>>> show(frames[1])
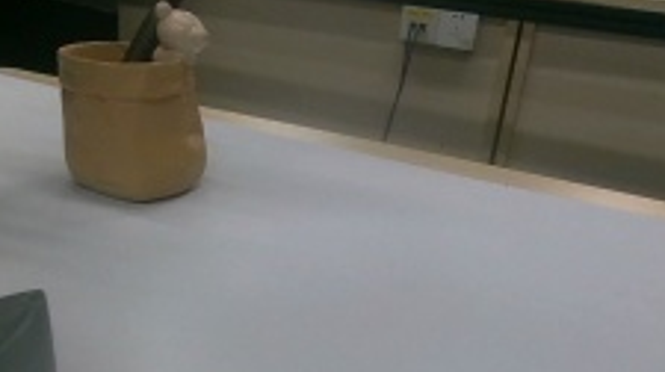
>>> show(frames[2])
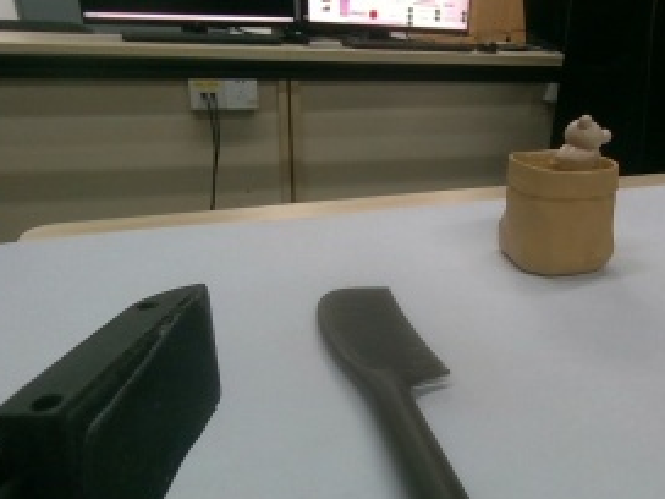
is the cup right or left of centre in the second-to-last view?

Left.

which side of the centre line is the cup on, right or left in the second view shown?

Right.

